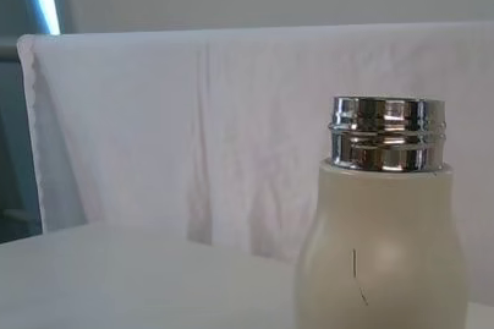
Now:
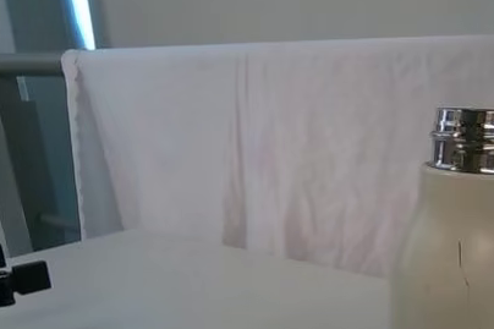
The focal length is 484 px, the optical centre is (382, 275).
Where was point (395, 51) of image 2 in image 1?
[359, 39]
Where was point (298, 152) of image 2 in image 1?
[262, 144]
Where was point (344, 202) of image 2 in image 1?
[309, 196]
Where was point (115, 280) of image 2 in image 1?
[67, 278]
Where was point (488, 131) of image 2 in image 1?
[389, 123]
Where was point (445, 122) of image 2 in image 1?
[341, 113]
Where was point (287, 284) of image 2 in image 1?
[248, 282]
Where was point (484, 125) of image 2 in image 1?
[385, 116]
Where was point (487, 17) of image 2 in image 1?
[459, 5]
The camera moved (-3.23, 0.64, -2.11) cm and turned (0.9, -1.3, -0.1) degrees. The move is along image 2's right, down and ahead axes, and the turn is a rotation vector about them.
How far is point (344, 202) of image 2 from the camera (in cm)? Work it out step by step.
Same point in image 1: (309, 196)
Lens distortion: small
Corrected for the turn = (309, 196) rotated by (-0.9, 1.3, 0.1) degrees = (320, 204)
Parallax in x = 320 - 344 = -24 px
Pixels from centre = 320 - 382 = -62 px
Depth = (focal length · move right - pixels from centre · move ahead) / parallax = (484 · (-3.23) - (-62) · (-2.11)) / (-24) = (-1563.32 - 130.82) / (-24) = -1694.14 / (-24) = 70.6 cm
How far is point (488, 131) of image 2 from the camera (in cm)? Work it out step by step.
Same point in image 1: (389, 123)
Lens distortion: small
Corrected for the turn = (389, 123) rotated by (-0.9, 1.3, 0.1) degrees = (400, 131)
Parallax in x = 400 - 488 = -88 px
Pixels from centre = 400 - 382 = 18 px
Depth = (focal length · move right - pixels from centre · move ahead) / parallax = (484 · (-3.23) - 18 · (-2.11)) / (-88) = (-1563.32 - (-37.98)) / (-88) = -1525.34 / (-88) = 17.3 cm
